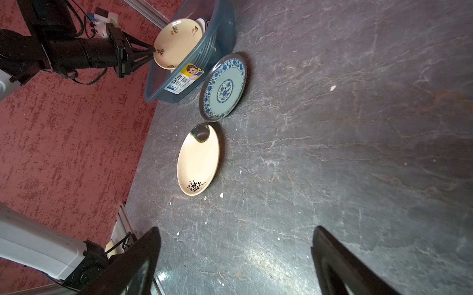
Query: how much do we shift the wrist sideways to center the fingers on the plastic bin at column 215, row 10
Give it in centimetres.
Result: Left: 3.0 cm.
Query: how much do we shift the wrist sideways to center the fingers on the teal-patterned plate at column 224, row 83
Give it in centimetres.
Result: Left: 1.7 cm.
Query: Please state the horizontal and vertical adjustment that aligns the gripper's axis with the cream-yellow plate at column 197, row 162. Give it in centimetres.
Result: Left: 7.9 cm and down: 12.2 cm.
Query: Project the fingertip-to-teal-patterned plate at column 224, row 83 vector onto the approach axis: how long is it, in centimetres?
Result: 34.4 cm.
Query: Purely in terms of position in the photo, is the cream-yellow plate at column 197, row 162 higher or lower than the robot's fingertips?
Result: Higher.
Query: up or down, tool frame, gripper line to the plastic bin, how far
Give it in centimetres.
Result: Up: 16.0 cm.
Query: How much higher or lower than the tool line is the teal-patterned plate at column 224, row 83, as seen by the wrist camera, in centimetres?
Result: Up: 3.0 cm.
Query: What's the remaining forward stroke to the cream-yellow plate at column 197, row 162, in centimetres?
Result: 26.4 cm.
